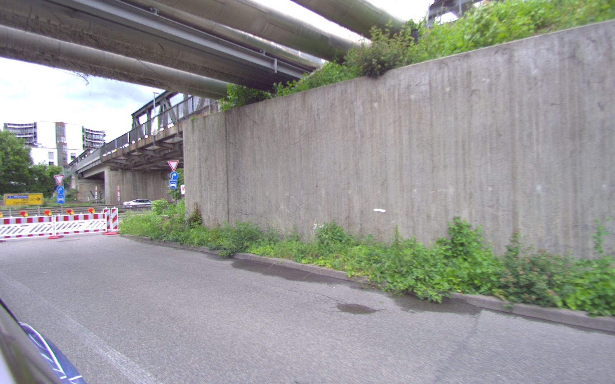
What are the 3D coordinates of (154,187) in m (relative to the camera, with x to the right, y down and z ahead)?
(-21.16, -0.54, 45.50)

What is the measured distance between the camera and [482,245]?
4438 millimetres

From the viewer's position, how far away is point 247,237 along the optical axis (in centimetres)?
789

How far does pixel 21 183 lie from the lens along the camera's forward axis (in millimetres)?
61138

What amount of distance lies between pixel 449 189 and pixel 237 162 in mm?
6287

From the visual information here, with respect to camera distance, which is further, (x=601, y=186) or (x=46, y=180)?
(x=46, y=180)

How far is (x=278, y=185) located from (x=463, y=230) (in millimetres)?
4702

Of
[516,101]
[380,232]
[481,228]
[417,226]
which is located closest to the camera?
[516,101]

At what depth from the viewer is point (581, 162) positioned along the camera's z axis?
4.54 m

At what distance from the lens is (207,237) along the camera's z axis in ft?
29.9

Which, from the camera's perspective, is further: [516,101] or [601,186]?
[516,101]

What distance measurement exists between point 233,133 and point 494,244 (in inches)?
296

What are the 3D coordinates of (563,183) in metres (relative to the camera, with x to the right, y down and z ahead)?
(3.85, -0.10, 4.71)

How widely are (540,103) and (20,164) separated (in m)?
72.5

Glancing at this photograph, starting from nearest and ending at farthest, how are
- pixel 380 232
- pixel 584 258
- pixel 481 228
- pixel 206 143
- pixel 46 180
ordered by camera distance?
pixel 584 258
pixel 481 228
pixel 380 232
pixel 206 143
pixel 46 180

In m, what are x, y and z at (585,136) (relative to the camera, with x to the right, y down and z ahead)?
(4.03, -0.75, 4.55)

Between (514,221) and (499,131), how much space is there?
1.42m

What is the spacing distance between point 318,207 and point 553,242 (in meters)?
4.49

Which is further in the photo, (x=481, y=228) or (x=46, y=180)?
(x=46, y=180)

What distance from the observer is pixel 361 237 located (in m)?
6.71

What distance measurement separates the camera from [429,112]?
237 inches

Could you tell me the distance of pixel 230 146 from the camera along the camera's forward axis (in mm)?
10085

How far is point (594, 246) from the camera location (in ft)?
14.7
